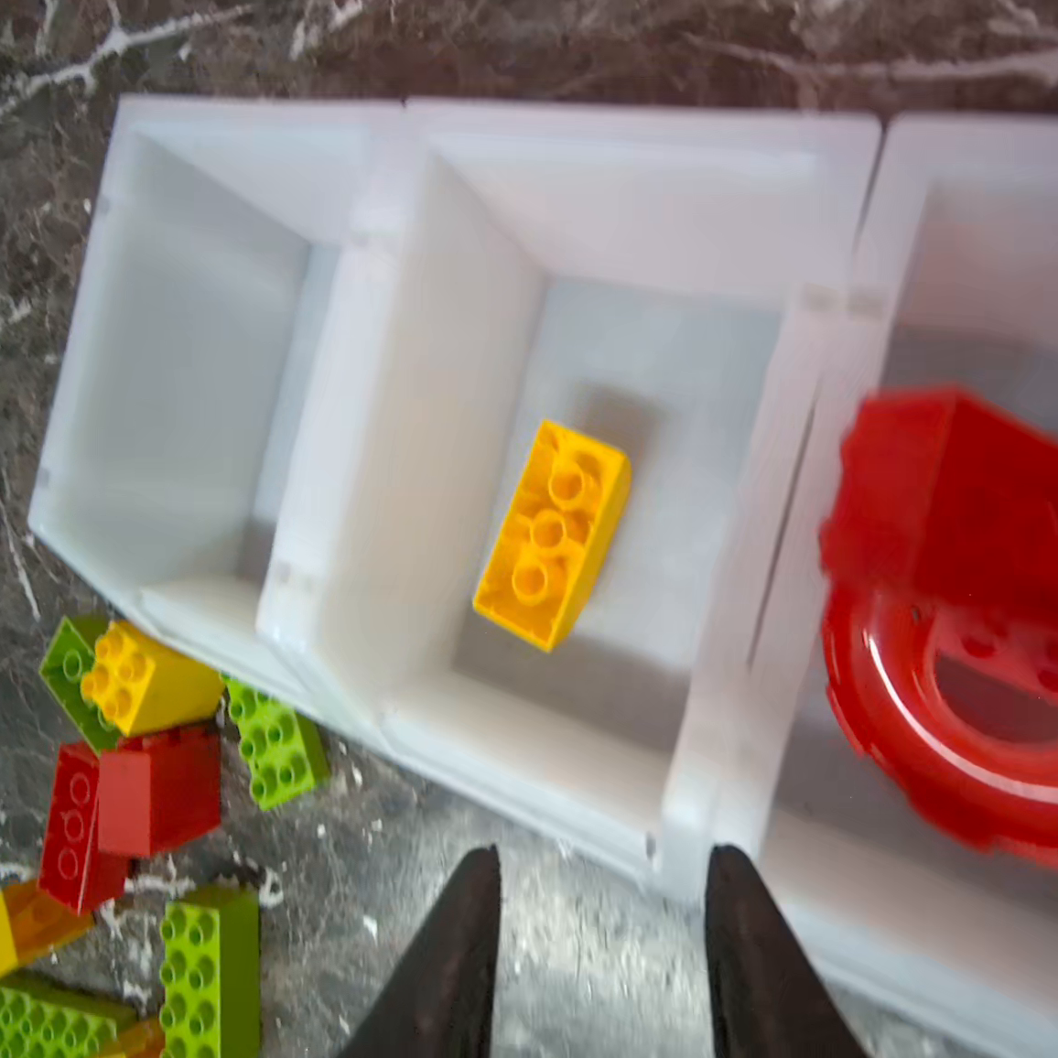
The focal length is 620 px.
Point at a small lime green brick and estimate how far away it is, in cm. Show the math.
Pixel: (210, 1018)
Endpoints: (160, 972), (259, 972)
Span in pixels = 259 - 160 = 99 px
Actual span: about 4.0 cm
Depth = focal length * actual span / span in pixels = 620 * 4.0 / 99 = 25.1 cm
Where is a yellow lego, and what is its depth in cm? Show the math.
Pixel: (570, 495)
Endpoints: (517, 634), (592, 439)
Span in pixels = sqrt((592 - 517)^2 + (634 - 439)^2) = 209 px
Actual span: about 6.3 cm
Depth = focal length * actual span / span in pixels = 620 * 6.3 / 209 = 18.7 cm
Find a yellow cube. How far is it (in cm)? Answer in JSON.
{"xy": [15, 926], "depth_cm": 27.7}
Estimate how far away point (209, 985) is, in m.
0.25
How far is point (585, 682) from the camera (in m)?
0.21
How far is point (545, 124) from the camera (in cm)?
14.8
